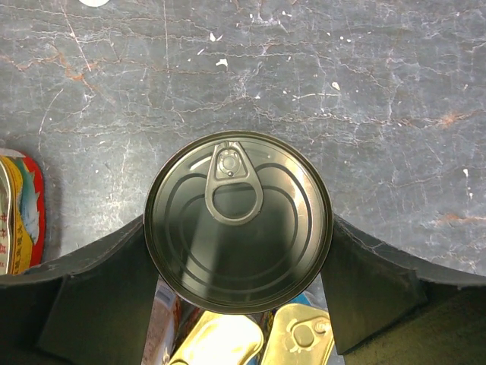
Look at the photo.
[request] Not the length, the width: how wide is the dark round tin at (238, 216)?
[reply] 74 mm
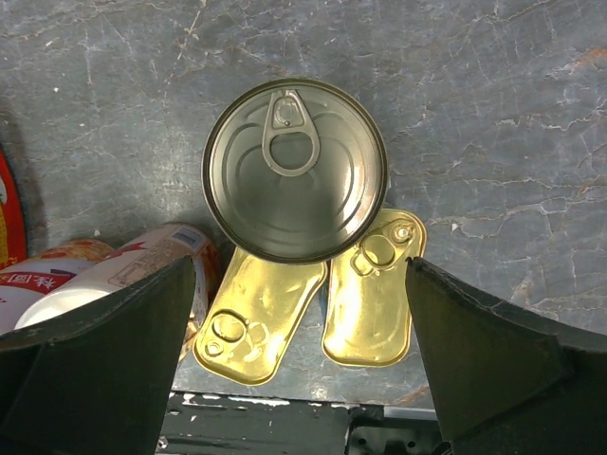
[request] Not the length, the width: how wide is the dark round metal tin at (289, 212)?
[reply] 74 mm
